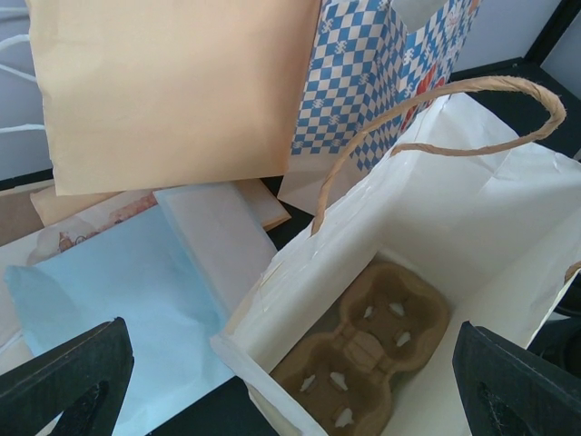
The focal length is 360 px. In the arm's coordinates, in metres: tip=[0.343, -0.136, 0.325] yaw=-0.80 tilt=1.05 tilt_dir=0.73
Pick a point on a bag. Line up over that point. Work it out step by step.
Bag: at (483, 222)
Where the gripper would land: (283, 389)
Gap right in the picture ≈ 0.156 m
Gap up in the picture ≈ 0.129 m
Picture right, in the arm's axes = (cos(yaw), sin(yaw)) = (cos(-0.80), sin(-0.80)) = (0.697, -0.717)
Picture up, in the arm's axes = (-sin(yaw), cos(yaw)) = (0.717, 0.697)
Move = gap right × picture right + gap up × picture up = 0.156 × (0.697, -0.717) + 0.129 × (0.717, 0.697) = (0.201, -0.022) m
New position = tip + move = (0.343, -0.136) + (0.201, -0.022) = (0.544, -0.158) m
Length of the move = √(0.201² + (-0.022)²) = 0.202 m
Lined up before the move (within 0.02 m)? 0.202 ≥ 0.02, so no
